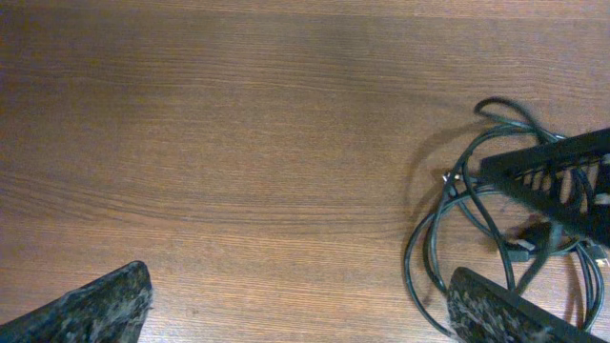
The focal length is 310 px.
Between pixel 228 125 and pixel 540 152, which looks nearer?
pixel 540 152

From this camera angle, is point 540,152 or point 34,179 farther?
point 34,179

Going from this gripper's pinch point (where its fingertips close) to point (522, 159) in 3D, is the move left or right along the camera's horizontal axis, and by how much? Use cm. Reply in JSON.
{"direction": "right", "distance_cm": 13.4}

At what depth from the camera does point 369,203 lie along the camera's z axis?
1.139ft

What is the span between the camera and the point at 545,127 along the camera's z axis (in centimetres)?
35.5

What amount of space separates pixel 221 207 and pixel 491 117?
0.330 m

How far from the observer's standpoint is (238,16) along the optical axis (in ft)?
1.309

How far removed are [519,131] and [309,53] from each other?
0.265m

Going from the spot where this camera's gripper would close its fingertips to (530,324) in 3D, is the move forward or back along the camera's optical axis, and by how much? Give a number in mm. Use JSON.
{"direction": "back", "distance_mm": 31}

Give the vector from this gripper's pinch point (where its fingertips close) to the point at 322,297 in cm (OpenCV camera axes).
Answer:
(1.9, 10.1, 23.6)

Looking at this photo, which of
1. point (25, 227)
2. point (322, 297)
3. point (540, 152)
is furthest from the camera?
point (25, 227)

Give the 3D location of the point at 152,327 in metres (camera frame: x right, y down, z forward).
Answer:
(-0.167, 0.169, 0.333)

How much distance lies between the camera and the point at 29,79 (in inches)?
15.55

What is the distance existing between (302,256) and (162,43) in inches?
12.66

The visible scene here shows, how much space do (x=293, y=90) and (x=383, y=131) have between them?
119 millimetres

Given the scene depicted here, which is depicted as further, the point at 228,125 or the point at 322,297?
the point at 228,125

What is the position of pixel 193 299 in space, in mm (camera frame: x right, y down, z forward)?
(-122, 139, 336)

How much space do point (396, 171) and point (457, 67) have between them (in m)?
0.152

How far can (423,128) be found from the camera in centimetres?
36.1

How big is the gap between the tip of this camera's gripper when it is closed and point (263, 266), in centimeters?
25.8

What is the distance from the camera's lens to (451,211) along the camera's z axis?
0.342 meters

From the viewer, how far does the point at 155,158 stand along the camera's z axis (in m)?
0.368

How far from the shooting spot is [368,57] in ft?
1.248

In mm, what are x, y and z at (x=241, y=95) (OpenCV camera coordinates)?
(-78, -93, 378)

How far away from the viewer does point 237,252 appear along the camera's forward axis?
344 mm

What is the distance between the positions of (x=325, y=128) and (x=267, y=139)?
70 millimetres

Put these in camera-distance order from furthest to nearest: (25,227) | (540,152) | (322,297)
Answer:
(25,227) > (322,297) > (540,152)
